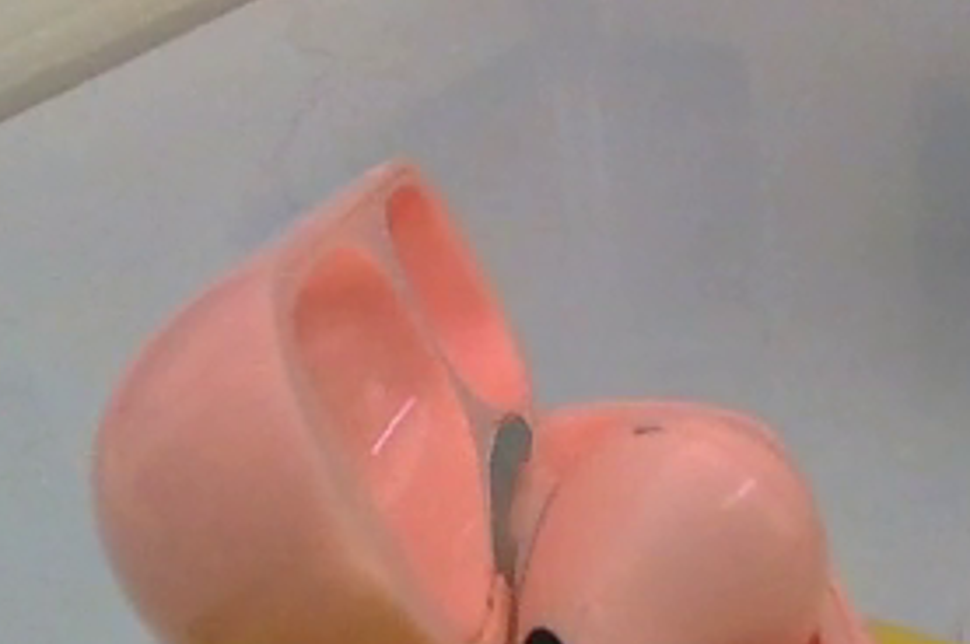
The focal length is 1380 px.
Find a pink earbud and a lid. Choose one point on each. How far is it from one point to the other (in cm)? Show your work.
Pink earbud: pixel (670, 551), depth ≈ 6.8 cm
Lid: pixel (313, 439), depth ≈ 6.0 cm
Gap across the image ≈ 1.7 cm
Depth gap = 6.8 − 6.0 = 0.8 cm
Total distance = √(gap across the image² + depth gap²) = √(1.7² + 0.8²) = 1.9 cm
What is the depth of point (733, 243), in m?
0.421
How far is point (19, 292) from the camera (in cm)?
43.5
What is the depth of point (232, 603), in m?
0.061
